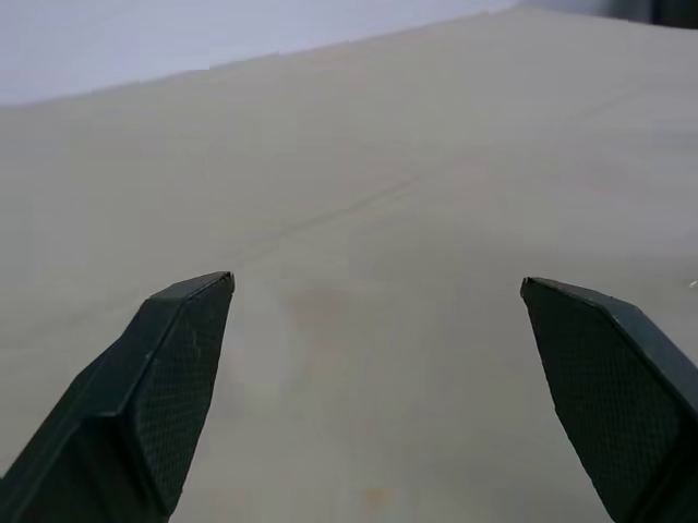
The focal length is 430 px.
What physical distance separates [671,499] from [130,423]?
0.248 feet

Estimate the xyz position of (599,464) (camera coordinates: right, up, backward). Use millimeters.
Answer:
(43, -34, -72)

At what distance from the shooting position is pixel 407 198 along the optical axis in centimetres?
29.7

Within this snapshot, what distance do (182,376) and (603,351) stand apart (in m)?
0.071

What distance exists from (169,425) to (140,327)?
0.053ft

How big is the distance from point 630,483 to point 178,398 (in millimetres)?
73

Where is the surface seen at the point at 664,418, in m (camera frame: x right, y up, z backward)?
(0.044, -0.022, -0.059)

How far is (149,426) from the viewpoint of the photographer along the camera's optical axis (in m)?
0.062

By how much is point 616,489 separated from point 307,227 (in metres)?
0.226

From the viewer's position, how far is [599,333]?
7.3 centimetres

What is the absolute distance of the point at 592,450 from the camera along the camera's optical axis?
74 mm

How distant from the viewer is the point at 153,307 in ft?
0.238

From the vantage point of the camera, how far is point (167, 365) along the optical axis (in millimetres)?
66

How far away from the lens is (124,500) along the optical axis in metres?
0.061

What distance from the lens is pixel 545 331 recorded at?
0.300 feet

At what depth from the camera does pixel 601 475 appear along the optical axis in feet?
0.236

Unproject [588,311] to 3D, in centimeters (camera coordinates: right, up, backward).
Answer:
(4.3, -0.8, -7.6)
